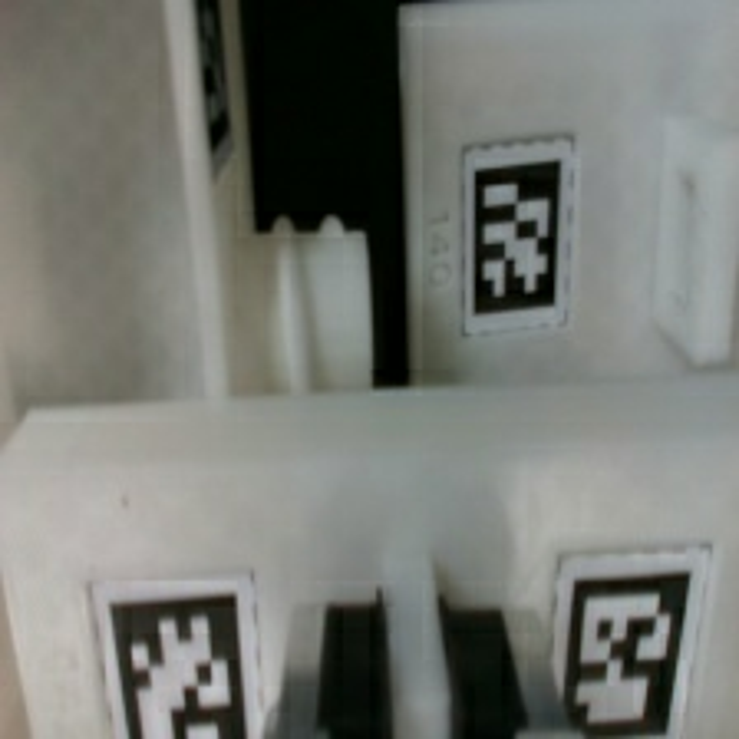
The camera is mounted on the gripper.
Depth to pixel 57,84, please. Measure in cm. Looks like 11.4 centimetres.
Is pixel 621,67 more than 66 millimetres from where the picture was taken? yes
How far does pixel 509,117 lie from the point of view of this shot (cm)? Its depth is about 11.8 centimetres.
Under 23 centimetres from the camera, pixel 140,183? yes
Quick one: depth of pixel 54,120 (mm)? Approximately 116 millimetres.
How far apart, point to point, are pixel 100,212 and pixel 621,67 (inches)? Around 4.7 inches, point to point.
